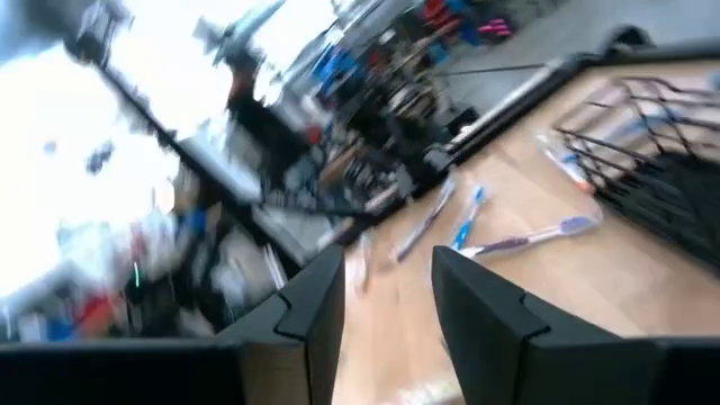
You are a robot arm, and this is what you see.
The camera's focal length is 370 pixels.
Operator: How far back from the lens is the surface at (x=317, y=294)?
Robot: 7.3 cm.
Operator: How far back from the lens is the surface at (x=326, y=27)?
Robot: 499.2 cm.
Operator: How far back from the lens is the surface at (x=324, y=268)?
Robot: 8.7 cm.
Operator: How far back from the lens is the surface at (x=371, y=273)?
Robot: 61.7 cm.
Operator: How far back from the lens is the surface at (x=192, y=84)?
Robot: 386.8 cm.
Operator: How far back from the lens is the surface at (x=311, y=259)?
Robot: 86.7 cm.
